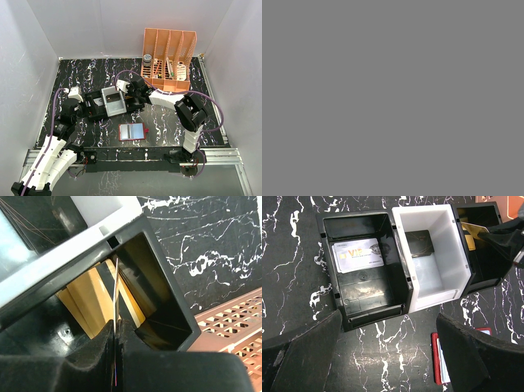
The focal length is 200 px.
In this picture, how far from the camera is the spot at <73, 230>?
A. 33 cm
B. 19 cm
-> B. 19 cm
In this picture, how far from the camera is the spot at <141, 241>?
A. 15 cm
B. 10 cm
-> A. 15 cm
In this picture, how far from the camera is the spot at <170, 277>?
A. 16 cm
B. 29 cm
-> A. 16 cm
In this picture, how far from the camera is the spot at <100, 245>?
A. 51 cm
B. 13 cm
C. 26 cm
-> B. 13 cm
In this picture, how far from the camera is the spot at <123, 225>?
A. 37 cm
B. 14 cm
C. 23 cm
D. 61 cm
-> B. 14 cm
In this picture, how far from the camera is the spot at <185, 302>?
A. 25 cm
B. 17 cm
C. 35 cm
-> B. 17 cm
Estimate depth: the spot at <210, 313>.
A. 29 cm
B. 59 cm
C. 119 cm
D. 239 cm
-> A. 29 cm
